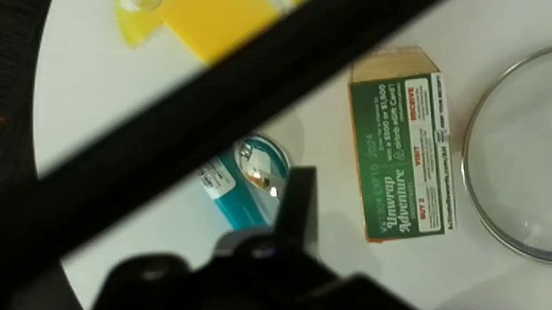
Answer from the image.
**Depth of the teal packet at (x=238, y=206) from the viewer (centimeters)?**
44

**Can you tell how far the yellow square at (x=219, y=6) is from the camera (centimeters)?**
42

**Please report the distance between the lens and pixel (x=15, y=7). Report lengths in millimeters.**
1200

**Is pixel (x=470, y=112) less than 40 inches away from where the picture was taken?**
yes

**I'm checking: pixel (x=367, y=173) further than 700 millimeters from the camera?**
no

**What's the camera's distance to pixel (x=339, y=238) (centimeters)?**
46

